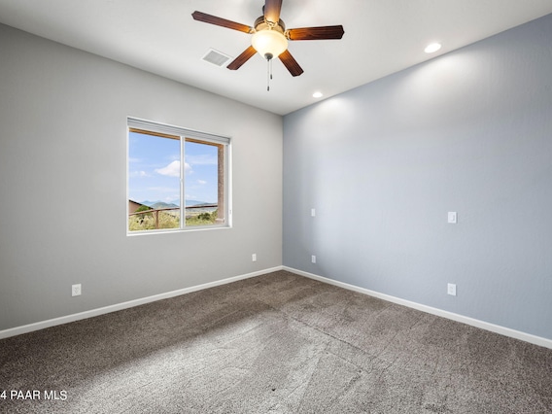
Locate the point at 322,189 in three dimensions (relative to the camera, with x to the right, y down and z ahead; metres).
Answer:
(0.72, -0.26, 4.00)

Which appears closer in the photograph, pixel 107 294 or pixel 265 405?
pixel 265 405

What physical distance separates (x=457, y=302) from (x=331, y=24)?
2.98m

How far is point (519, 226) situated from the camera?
2.28m

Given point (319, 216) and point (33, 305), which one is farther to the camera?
point (319, 216)

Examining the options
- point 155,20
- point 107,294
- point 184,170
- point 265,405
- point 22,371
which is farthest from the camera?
point 184,170

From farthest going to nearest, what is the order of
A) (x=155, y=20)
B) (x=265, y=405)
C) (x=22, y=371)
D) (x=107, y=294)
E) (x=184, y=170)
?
1. (x=184, y=170)
2. (x=107, y=294)
3. (x=155, y=20)
4. (x=22, y=371)
5. (x=265, y=405)

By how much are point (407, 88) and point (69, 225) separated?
3.98m

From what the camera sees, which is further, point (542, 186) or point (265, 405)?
point (542, 186)

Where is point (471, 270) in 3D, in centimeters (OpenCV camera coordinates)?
(196, 64, 255)

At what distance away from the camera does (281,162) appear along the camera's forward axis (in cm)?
463

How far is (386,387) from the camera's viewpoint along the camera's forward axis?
1716 millimetres

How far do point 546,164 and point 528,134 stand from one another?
0.30 meters

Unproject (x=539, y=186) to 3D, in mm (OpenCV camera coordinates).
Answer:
(2274, -180, 2183)

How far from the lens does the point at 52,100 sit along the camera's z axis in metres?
2.58

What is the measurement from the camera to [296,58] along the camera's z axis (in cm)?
284

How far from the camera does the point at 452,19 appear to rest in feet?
7.20

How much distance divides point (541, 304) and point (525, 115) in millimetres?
1656

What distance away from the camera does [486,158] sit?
2460 millimetres

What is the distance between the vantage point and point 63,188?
264 centimetres

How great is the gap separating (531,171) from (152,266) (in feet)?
13.2

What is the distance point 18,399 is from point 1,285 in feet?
4.00

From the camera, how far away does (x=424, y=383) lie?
1747 mm
